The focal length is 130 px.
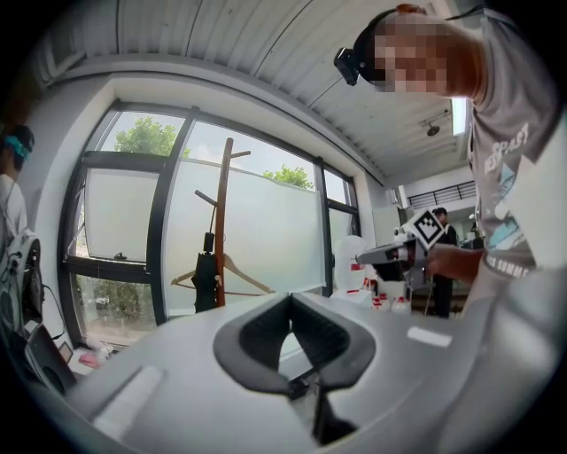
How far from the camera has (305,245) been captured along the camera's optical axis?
1534 millimetres

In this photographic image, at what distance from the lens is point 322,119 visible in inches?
55.07

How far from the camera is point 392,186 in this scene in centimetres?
265.4

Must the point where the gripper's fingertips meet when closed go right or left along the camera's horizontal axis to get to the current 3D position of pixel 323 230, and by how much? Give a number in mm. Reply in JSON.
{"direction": "right", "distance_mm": 478}

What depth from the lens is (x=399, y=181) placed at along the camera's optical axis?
8.221ft

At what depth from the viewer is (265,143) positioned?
1.45m

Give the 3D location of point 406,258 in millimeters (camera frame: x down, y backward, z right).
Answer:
(68, -229, 261)

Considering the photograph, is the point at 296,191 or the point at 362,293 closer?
the point at 362,293

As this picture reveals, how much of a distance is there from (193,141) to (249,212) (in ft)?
2.94

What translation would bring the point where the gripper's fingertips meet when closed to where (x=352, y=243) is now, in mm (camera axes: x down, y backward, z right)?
(82, -939, 548)

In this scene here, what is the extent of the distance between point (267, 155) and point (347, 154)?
128.2 cm

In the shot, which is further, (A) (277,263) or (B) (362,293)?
(A) (277,263)

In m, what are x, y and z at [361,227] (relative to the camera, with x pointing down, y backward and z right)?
(0.003, -2.163, 1.336)

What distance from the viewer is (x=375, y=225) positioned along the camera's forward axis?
1.98 meters

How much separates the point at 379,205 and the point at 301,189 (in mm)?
1902

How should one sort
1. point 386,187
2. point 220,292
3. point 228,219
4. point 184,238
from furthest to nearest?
point 386,187 > point 228,219 > point 184,238 > point 220,292

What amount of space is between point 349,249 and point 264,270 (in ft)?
2.56

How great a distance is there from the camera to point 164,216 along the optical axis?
74.4 centimetres

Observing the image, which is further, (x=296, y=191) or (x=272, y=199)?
(x=296, y=191)

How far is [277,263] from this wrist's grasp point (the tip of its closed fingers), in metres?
1.24

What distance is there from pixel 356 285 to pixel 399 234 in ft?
3.06

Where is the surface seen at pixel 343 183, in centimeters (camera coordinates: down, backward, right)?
(-80.8, -232.1, 107.4)

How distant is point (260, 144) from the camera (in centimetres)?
141.7

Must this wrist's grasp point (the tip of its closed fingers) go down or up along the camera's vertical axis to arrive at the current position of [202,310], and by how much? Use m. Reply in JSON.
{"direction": "down", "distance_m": 0.209}

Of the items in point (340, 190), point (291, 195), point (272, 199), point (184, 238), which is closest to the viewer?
point (184, 238)

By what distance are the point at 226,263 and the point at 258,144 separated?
4.774 feet

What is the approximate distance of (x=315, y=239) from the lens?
5.386 ft
